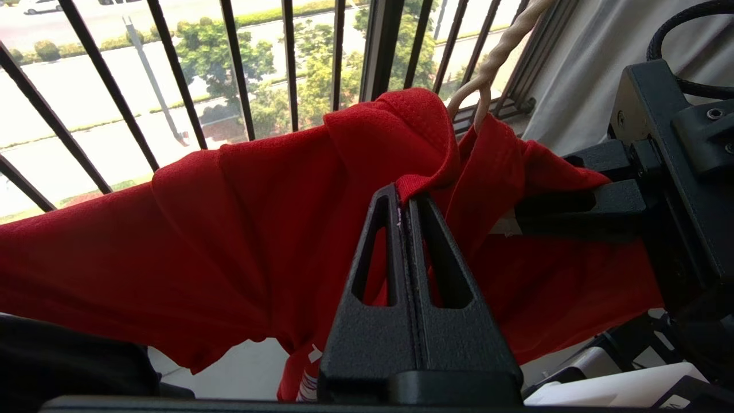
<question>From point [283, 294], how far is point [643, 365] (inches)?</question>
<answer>23.8</answer>
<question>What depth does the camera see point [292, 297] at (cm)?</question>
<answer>19.6</answer>
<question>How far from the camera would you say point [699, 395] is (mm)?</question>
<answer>259</answer>
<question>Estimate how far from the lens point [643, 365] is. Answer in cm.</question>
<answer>54.9</answer>
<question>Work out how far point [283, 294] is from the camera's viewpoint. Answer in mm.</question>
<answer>195</answer>
